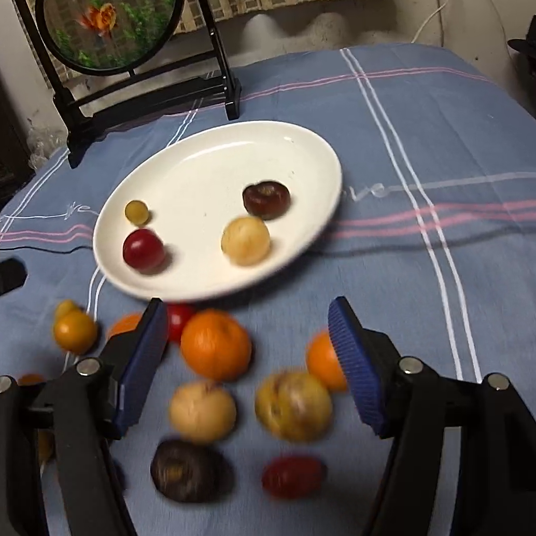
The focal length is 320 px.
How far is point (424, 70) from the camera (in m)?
0.427
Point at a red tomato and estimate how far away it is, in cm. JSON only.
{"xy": [293, 477], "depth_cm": 12.0}
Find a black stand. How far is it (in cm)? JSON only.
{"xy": [83, 128], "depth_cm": 59.0}
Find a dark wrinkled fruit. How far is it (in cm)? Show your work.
Pixel: (267, 199)
Endpoints: (245, 207), (289, 193)
Size in the image = sqrt((289 - 245)^2 + (207 - 193)^2) = 46 px
Physical size ≈ 4.2 cm
Depth = focal length * physical size / size in the image = 320 * 4.2 / 46 = 29.2 cm
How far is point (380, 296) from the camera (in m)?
0.207
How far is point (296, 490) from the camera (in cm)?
11.6
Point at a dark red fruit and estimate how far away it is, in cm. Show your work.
Pixel: (143, 252)
Endpoints: (128, 235), (158, 266)
Size in the image = sqrt((158 - 128)^2 + (266 - 235)^2) = 43 px
Physical size ≈ 3.8 cm
Depth = focal length * physical size / size in the image = 320 * 3.8 / 43 = 28.3 cm
